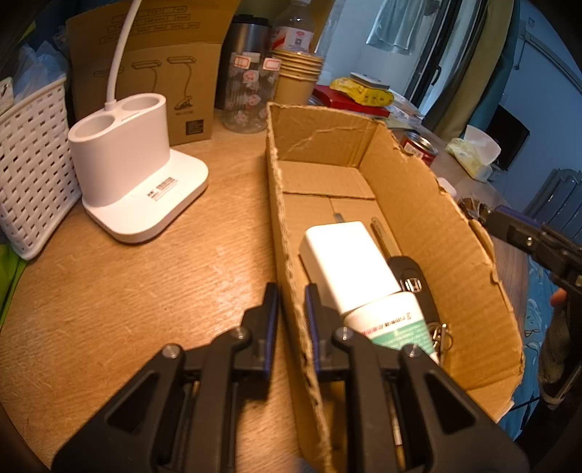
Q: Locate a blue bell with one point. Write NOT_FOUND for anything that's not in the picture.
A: NOT_FOUND
Q: Point to a cardboard box. Write NOT_FOUND for anything that's not in the picture.
A: (418, 218)
Q: Is there a white-and-green tube in this image? Return a boolean.
A: True
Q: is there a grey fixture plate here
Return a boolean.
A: False
Q: Looking at this photo, would you say the car key is nearer to the camera than point (311, 87)? Return a boolean. Write NOT_FOUND for anything that's not in the picture.
A: True
